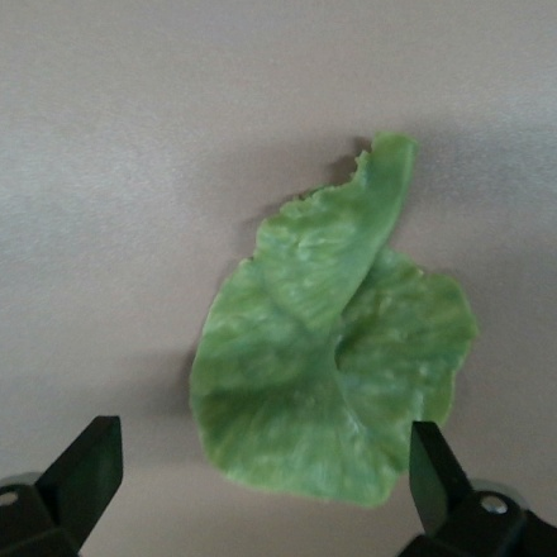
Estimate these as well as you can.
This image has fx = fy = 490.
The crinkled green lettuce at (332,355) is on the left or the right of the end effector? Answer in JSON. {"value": "right"}
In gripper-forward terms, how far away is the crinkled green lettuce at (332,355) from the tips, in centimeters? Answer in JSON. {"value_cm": 3.3}
